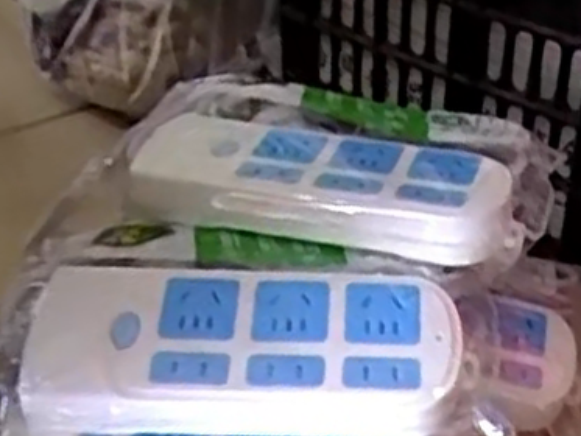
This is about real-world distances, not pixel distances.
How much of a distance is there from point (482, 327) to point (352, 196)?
135 mm

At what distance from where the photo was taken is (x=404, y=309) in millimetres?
496

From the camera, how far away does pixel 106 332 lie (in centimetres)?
48.8

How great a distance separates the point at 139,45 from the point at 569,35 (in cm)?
38.8

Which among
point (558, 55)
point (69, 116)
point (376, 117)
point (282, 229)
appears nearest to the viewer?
point (282, 229)

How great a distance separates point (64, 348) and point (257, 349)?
83mm

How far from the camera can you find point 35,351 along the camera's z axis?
1.563 ft

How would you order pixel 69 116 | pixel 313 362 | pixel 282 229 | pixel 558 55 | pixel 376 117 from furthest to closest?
pixel 69 116 > pixel 558 55 > pixel 376 117 > pixel 282 229 > pixel 313 362

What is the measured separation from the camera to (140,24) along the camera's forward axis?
0.907m

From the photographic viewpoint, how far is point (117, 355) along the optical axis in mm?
483

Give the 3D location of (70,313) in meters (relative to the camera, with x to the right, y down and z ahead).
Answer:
(-0.098, 0.043, 0.493)

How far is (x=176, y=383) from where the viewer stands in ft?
1.537

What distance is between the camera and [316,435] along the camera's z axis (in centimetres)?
47.9

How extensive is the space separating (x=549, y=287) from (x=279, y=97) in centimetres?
19.8

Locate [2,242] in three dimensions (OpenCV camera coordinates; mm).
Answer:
(-237, 20, 917)

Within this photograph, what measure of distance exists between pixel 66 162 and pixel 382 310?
0.499 m

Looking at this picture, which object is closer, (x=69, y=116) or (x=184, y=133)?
(x=184, y=133)

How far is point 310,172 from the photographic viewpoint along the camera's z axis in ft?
1.779

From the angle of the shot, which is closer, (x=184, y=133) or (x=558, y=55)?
(x=184, y=133)

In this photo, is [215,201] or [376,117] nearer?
[215,201]

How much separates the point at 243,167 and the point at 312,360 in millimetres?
120

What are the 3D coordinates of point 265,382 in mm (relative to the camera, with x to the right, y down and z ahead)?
(-11, 71, 470)

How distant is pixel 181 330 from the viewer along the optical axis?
489 mm
